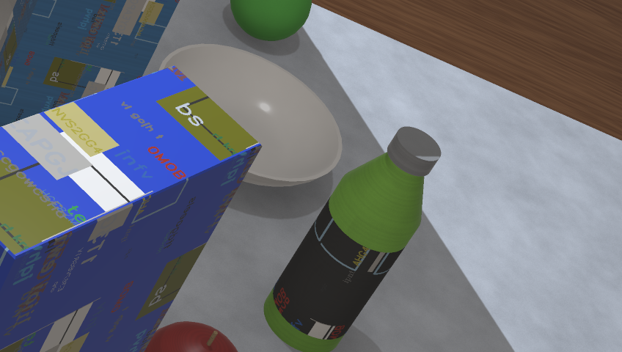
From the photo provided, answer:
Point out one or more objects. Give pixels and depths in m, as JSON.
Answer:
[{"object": "bowl", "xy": [265, 111], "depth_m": 1.114}]

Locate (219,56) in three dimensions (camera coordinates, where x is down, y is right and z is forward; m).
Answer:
(-0.091, -0.069, 1.105)

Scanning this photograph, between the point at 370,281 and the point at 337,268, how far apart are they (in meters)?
0.025

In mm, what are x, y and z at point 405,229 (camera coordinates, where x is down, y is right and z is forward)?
(33, 57, 887)

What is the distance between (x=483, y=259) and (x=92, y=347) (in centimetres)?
48.0

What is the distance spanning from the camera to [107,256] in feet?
2.057

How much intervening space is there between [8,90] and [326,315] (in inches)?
9.80

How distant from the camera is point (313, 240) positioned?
91.2cm

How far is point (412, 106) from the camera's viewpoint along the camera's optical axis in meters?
1.235

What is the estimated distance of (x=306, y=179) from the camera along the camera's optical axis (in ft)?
3.370

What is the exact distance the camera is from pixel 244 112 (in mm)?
1108

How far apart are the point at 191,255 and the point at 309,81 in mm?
493

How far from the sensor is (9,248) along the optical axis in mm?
556

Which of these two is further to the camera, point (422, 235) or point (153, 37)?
point (422, 235)

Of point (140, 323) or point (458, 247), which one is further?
point (458, 247)

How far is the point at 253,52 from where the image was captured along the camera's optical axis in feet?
3.887

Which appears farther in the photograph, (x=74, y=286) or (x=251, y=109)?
(x=251, y=109)

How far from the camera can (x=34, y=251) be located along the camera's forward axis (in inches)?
22.17
